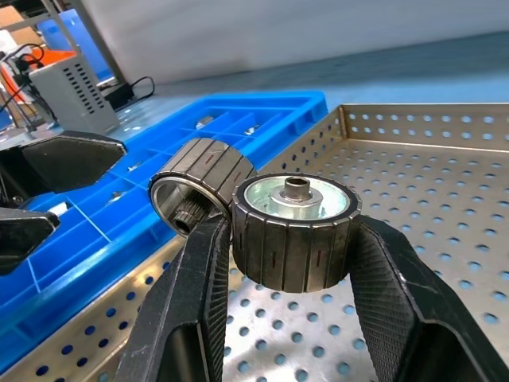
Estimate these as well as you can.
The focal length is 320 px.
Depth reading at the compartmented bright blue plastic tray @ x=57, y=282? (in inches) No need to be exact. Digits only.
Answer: 7
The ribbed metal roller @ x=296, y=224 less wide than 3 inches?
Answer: Yes
